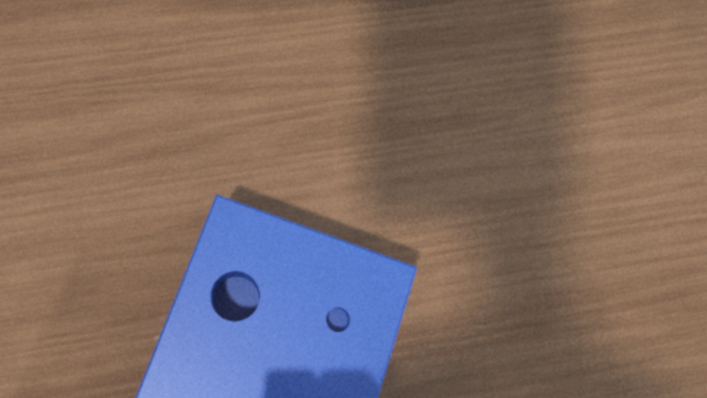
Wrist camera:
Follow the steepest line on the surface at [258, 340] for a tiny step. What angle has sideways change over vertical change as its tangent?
90 deg.

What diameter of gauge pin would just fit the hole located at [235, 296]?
1 centimeter.

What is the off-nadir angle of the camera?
14 deg.

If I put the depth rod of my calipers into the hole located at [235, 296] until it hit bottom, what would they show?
1 centimeter.

